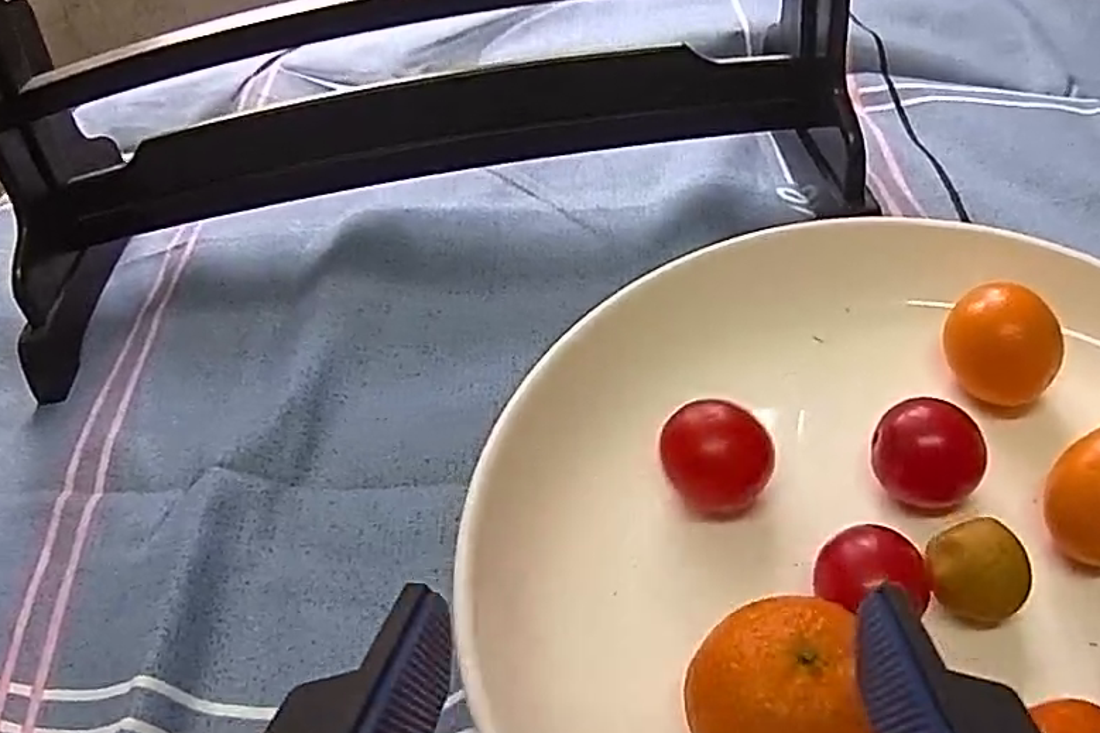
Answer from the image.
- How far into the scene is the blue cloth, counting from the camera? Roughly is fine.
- It's about 24 cm away.
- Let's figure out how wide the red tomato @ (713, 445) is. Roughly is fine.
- About 3 cm across.
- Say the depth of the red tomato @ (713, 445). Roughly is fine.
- Around 22 cm.
